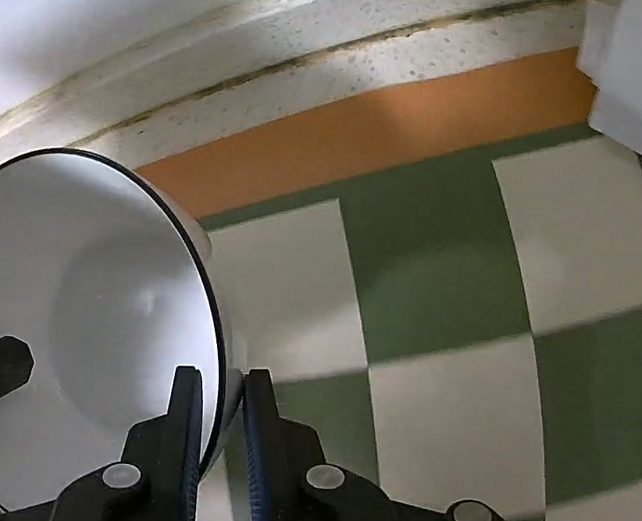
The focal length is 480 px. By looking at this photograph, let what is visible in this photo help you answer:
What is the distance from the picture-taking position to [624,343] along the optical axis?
177 millimetres

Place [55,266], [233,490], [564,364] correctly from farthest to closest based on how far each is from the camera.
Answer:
1. [233,490]
2. [564,364]
3. [55,266]

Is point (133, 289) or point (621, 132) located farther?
point (621, 132)

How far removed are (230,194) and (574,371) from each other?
0.585ft

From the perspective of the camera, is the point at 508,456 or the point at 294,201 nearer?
the point at 508,456

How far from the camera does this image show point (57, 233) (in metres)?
0.140

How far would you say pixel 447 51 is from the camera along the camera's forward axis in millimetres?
212

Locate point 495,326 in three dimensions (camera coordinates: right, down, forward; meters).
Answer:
(0.074, 0.027, 0.193)

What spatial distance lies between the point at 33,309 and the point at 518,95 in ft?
0.723

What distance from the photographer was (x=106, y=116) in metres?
0.246

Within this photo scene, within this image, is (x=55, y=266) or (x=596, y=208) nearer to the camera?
(x=55, y=266)

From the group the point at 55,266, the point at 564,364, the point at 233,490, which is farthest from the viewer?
the point at 233,490

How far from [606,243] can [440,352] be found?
88 millimetres

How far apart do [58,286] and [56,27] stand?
12.7 cm

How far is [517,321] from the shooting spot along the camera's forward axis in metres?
0.191

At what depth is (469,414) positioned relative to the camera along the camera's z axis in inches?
7.50

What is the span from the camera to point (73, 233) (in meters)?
0.143

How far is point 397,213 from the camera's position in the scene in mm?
210

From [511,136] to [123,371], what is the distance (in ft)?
0.614

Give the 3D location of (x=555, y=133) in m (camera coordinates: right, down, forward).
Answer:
(0.108, -0.056, 0.196)

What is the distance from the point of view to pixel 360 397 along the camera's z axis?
0.666 feet

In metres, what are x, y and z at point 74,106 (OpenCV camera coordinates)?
(-0.131, -0.085, 0.230)

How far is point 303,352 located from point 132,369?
79 millimetres
